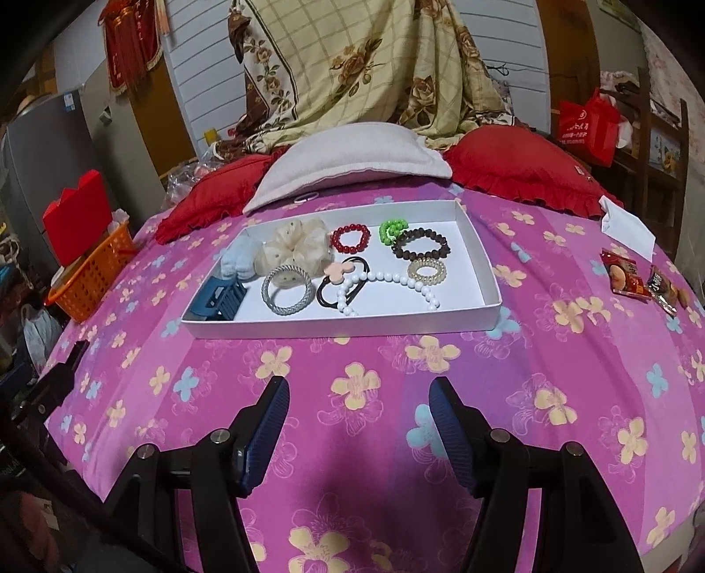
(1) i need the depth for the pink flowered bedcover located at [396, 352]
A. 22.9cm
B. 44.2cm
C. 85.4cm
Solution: A
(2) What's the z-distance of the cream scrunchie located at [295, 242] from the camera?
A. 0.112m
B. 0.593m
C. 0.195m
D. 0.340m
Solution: D
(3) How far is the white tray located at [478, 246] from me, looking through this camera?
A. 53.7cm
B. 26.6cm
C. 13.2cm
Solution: B
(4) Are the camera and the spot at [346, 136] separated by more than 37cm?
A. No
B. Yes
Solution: B
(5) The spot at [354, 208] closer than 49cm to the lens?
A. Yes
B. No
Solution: A
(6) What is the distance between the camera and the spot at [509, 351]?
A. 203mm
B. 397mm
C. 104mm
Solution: A
